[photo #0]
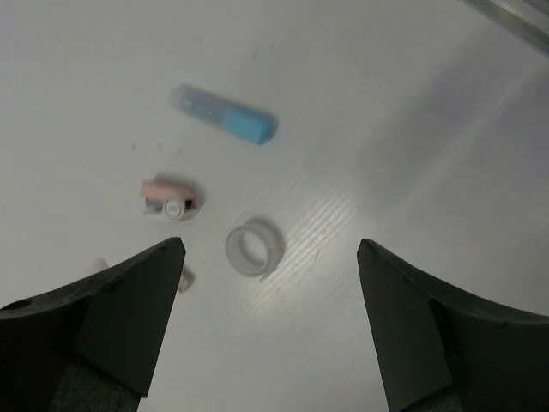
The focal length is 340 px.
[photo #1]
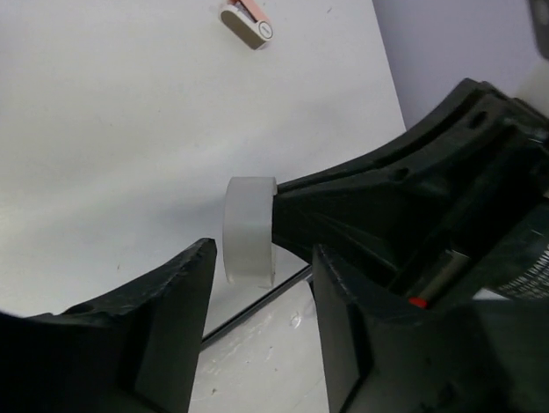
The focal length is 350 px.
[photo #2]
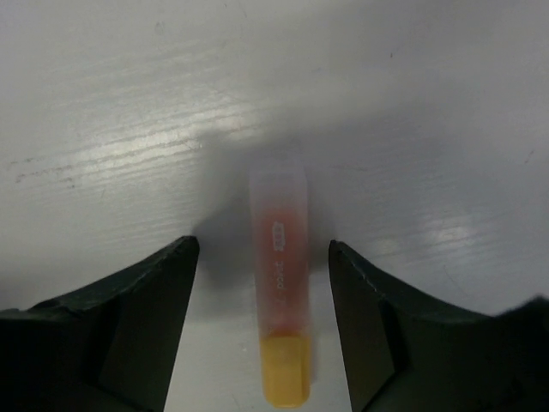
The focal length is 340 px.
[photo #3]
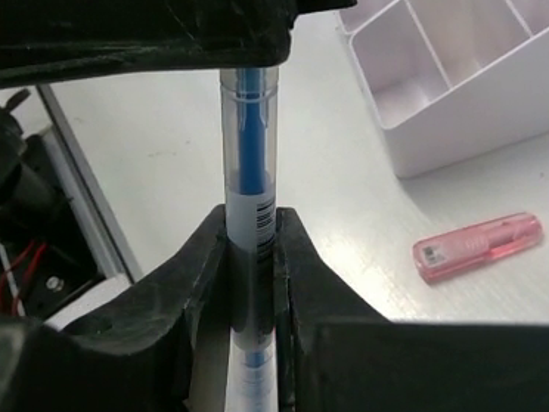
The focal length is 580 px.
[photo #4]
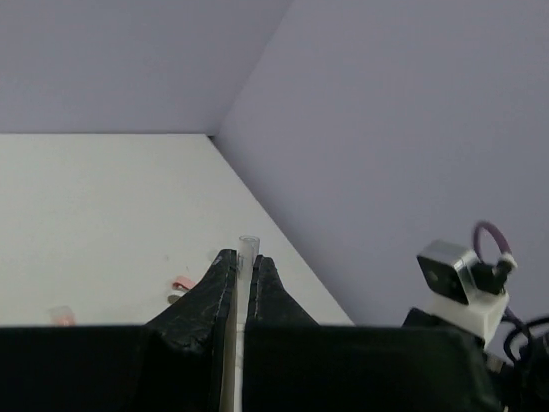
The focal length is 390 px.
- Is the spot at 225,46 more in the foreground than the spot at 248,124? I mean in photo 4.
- yep
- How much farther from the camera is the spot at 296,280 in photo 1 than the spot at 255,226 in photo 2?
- 0.312 meters
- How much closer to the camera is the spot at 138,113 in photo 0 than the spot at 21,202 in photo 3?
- 0.104 meters
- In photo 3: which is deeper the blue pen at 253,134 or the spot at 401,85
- the spot at 401,85
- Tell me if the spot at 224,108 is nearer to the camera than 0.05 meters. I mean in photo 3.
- nope
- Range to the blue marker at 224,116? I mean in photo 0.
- about 0.317 meters
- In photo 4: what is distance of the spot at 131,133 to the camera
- about 0.785 meters
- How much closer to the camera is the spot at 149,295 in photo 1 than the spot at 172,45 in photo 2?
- 0.046 meters
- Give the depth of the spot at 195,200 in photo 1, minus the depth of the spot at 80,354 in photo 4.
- 0.345 meters
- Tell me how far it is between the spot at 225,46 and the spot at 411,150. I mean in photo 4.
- about 0.401 meters
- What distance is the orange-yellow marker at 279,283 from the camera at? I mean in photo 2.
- about 0.146 meters
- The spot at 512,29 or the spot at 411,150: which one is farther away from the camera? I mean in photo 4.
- the spot at 411,150
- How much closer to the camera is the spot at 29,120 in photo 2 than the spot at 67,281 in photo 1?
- 0.158 meters
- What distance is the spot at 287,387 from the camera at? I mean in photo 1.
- about 0.438 meters
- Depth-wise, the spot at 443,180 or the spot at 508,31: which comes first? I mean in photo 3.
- the spot at 508,31
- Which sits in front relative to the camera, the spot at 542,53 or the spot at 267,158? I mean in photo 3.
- the spot at 267,158
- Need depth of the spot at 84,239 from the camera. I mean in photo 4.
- about 0.558 meters
